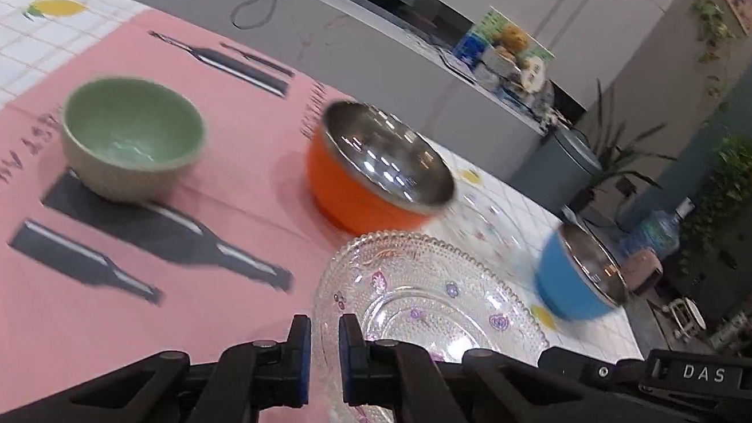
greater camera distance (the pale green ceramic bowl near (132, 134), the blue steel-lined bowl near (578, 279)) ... The blue steel-lined bowl
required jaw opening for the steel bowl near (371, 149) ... 11 centimetres
